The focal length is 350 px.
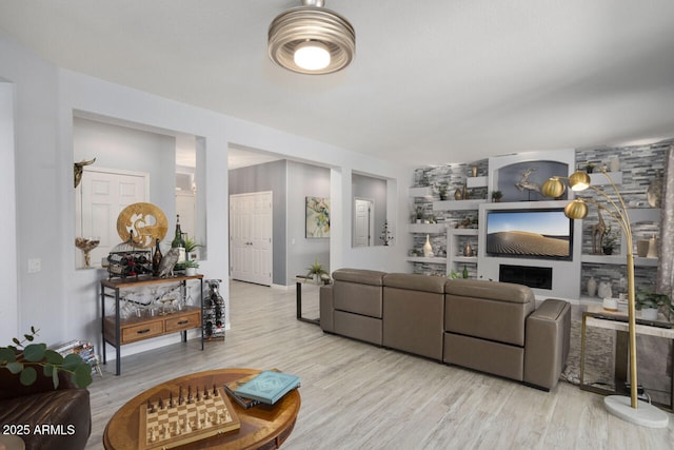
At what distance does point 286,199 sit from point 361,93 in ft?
12.2

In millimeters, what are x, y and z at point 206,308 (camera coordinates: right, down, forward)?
(-1465, 937, 3996)

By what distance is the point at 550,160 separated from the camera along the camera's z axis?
250 inches

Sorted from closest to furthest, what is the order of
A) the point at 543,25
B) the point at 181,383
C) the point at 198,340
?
the point at 181,383
the point at 543,25
the point at 198,340

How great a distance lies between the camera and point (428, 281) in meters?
3.39

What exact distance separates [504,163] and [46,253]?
22.8 feet

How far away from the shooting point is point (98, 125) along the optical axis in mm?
4359

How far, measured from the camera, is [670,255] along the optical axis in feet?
11.0

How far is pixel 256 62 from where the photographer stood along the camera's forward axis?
9.67 ft

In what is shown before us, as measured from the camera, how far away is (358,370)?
324cm

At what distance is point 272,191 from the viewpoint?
7285mm

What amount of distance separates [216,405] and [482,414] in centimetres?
192

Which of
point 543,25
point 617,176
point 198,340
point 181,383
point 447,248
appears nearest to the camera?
point 181,383

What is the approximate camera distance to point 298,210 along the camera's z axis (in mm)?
7254

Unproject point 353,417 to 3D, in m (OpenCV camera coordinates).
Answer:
(0.11, 1.34, 2.46)

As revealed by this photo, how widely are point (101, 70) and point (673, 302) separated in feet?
17.0

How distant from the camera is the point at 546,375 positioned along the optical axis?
2822 millimetres

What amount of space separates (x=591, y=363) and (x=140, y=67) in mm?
4968

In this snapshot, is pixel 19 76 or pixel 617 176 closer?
pixel 19 76

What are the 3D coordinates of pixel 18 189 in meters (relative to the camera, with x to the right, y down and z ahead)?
(-2.38, -0.27, 2.66)

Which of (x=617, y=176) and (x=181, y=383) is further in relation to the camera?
(x=617, y=176)

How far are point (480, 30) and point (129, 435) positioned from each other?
2.98 m

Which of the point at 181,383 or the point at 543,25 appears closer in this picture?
the point at 181,383
